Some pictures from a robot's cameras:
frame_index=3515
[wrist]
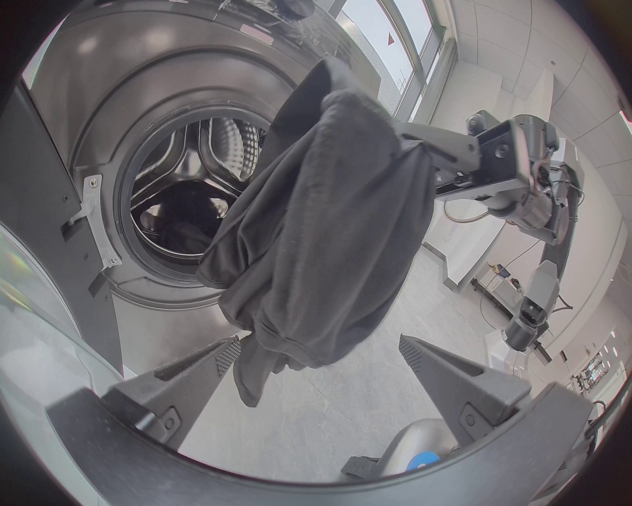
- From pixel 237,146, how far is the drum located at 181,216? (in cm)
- 27.7 cm.
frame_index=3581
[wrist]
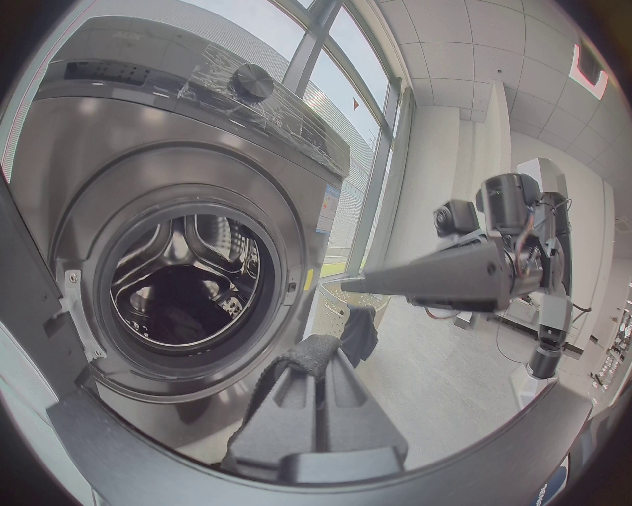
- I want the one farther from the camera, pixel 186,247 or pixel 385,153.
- Pixel 385,153.
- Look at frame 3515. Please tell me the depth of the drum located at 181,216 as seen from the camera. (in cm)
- 43.8 cm.
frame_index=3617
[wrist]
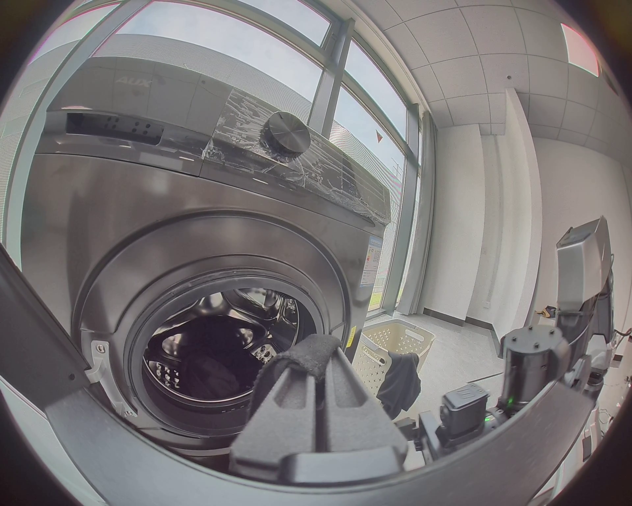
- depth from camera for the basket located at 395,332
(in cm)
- 83.3 cm.
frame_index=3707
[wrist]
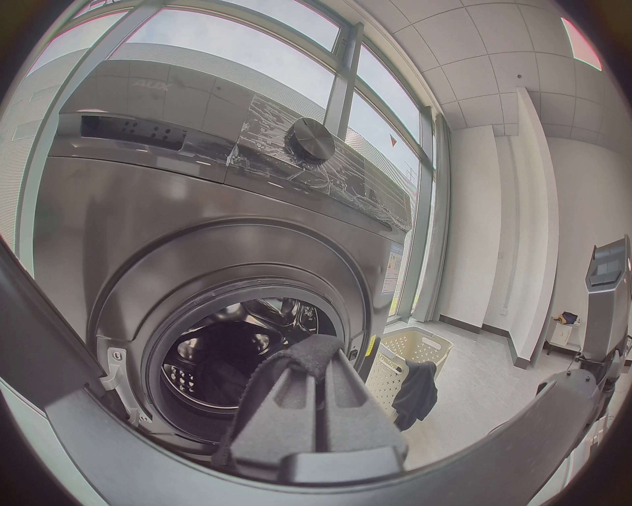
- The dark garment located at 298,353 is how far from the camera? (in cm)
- 6.6 cm.
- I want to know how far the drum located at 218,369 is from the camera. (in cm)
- 35.6 cm.
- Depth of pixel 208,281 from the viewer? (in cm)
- 15.5 cm.
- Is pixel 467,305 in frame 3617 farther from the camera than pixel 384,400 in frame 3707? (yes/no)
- Yes.
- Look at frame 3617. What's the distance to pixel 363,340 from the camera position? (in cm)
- 60.9 cm.
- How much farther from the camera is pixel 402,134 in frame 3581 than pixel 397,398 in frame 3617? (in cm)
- 142.5 cm.
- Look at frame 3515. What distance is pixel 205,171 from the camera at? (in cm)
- 41.6 cm.
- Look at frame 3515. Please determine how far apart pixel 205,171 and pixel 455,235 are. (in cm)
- 279.2 cm.
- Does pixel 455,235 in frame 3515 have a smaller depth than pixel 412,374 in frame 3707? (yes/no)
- No.
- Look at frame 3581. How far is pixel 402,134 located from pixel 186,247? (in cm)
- 263.9 cm.
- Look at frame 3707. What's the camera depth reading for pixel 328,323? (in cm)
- 27.0 cm.
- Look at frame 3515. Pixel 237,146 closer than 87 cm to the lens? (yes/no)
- Yes.
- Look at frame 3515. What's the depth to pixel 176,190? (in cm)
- 38.6 cm.
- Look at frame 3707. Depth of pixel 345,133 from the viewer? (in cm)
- 85.7 cm.
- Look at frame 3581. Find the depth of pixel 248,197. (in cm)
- 24.3 cm.
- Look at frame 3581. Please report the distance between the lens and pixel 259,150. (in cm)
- 21.9 cm.
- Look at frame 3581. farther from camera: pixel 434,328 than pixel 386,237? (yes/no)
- No.
